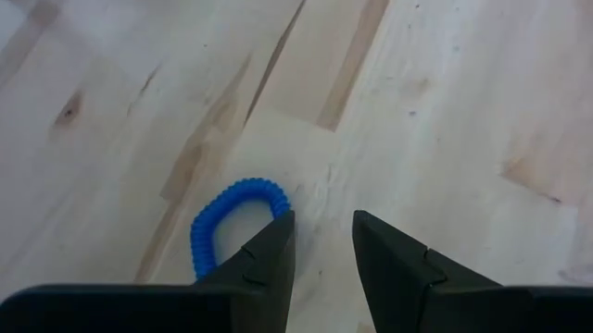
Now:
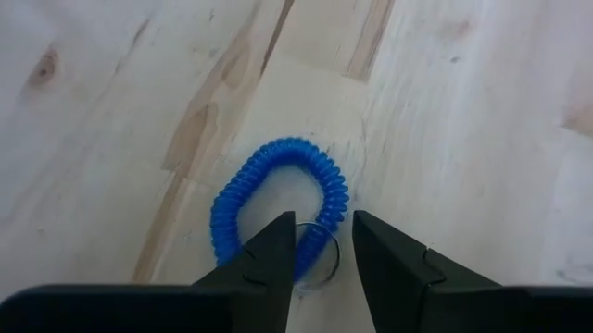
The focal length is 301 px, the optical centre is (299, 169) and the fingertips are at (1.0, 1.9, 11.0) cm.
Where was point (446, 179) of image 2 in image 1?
[394, 218]
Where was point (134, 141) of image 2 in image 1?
[139, 173]
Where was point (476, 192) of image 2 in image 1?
[418, 230]
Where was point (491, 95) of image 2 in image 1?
[441, 146]
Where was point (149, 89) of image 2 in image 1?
[153, 130]
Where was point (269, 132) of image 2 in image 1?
[249, 171]
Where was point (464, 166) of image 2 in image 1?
[410, 207]
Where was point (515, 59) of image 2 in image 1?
[465, 114]
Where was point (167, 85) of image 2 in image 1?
[168, 127]
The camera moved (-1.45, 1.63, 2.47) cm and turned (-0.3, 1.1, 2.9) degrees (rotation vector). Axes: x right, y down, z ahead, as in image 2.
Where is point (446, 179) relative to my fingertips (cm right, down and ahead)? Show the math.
Same point in image 1: (394, 218)
Lens distortion: small
With the camera's turn undone = (394, 218) rotated by (0.3, -1.1, -2.9) degrees = (390, 211)
Shift in x = 390 - 446 = -56 px
Pixels from centre = 390 - 299 = 91 px
Depth = (focal length · move right - pixels from centre · move ahead) / shift = (301 · (-1.45) - 91 · 2.47) / (-56) = (-436.45 - 224.77) / (-56) = -661.22 / (-56) = 11.8 cm
Right of the camera = (x - centre x) · depth / focal length = (446 - 299) · 11.8 / 301 = 5.8 cm
Down from the camera = (y - centre y) · depth / focal length = (179 - 169) · 11.8 / 301 = 0.4 cm
Offset = (right, down, depth) - fingertips = (5.8, 0.4, 11.8) - (1.0, 1.9, 11.0) = (4.8, -1.5, 0.8) cm
Between the fingers? maybe
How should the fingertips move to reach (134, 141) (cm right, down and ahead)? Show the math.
Same point in image 1: (139, 173)
Lens distortion: small
With the camera's turn undone = (139, 173) rotated by (0.3, -1.1, -2.9) degrees = (132, 180)
Shift in y = 180 - 141 = 39 px
Pixels from centre = 180 - 169 = 11 px
Depth = (focal length · move down - pixels from centre · move ahead) / shift = (301 · 1.63 - 11 · 2.47) / 39 = (490.63 - 27.17) / 39 = 463.46 / 39 = 11.9 cm
Right of the camera = (x - centre x) · depth / focal length = (134 - 299) · 11.9 / 301 = -6.5 cm
Down from the camera = (y - centre y) · depth / focal length = (141 - 169) · 11.9 / 301 = -1.1 cm
Offset = (right, down, depth) - fingertips = (-6.5, -1.1, 11.9) - (1.0, 1.9, 11.0) = (-7.5, -3.0, 0.9) cm
Between the fingers? no
